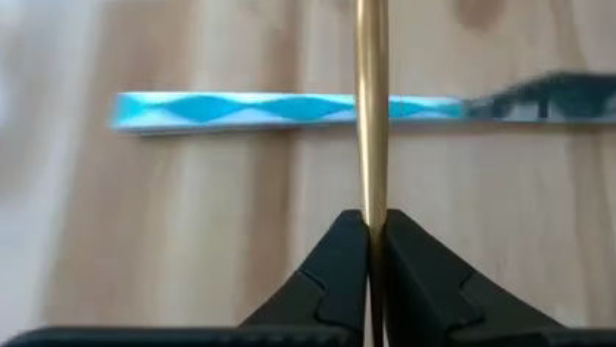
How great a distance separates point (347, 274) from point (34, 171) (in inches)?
6.03

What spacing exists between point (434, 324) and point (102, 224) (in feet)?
0.453

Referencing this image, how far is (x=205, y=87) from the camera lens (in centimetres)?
17.6

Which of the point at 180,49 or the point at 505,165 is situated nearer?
the point at 505,165

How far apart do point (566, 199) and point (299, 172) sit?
0.275 ft

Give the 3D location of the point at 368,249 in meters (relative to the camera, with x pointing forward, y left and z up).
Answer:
(0.086, -0.011, -0.013)

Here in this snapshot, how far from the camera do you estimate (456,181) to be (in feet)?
0.487

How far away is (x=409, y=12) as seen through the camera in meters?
0.167

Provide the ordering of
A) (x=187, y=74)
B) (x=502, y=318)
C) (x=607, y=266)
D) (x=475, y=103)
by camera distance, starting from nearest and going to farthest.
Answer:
(x=502, y=318), (x=607, y=266), (x=475, y=103), (x=187, y=74)

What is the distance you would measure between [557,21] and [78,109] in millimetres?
177

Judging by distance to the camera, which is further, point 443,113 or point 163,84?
point 163,84

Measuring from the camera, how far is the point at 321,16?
0.572 feet

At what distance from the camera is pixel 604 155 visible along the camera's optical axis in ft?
0.462

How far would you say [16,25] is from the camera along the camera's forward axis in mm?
203

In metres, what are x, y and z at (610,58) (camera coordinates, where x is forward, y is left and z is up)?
(0.148, -0.099, 0.038)

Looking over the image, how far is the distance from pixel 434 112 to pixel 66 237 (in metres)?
0.134

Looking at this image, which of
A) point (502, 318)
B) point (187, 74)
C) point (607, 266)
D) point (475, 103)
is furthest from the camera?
point (187, 74)

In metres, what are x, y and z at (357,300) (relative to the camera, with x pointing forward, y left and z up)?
(0.066, -0.007, -0.017)

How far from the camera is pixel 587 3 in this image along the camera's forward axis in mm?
154

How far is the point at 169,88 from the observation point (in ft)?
0.588

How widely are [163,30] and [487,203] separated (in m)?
0.136

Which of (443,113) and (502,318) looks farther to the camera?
(443,113)

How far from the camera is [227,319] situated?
0.152 m
